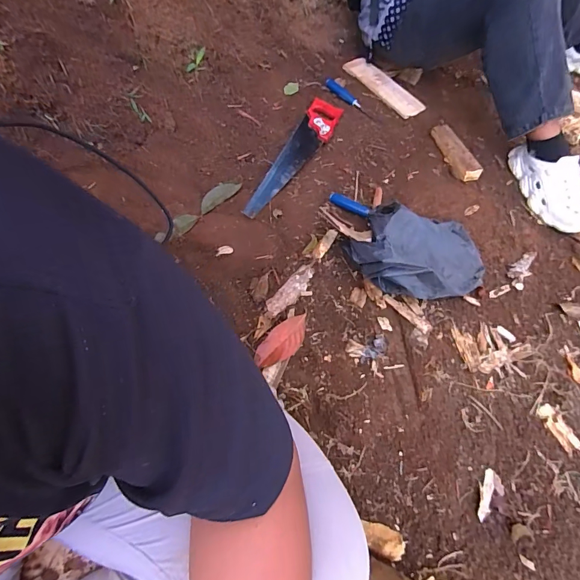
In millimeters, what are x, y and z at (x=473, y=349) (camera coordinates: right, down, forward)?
(342, 110, 710)

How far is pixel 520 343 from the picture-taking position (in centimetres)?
72.4

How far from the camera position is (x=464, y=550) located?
548mm

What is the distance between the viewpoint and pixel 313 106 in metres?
1.044

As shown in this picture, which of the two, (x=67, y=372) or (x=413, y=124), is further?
(x=413, y=124)

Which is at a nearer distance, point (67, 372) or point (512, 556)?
point (67, 372)

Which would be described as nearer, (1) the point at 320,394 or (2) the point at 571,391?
(1) the point at 320,394

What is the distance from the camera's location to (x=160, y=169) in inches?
33.31

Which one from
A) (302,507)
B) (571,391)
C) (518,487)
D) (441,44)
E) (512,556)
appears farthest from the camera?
(441,44)

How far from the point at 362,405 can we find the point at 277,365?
157 mm

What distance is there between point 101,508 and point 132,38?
93.2 cm

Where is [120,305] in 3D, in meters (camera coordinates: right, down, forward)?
(-0.064, 0.006, 0.144)

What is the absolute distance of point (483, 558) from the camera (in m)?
0.549

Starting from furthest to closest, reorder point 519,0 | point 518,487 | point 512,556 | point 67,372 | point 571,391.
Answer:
point 519,0
point 571,391
point 518,487
point 512,556
point 67,372

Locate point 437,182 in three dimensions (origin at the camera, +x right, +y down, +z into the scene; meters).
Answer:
(0.372, -0.271, 0.963)

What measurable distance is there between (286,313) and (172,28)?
738 millimetres

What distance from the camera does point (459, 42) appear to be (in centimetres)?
97.5

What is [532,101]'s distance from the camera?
2.851ft

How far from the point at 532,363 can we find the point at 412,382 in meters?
0.236

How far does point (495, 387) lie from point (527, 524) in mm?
210

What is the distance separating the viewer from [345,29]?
1.249 metres

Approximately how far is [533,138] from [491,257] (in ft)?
1.078

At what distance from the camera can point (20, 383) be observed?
135 millimetres
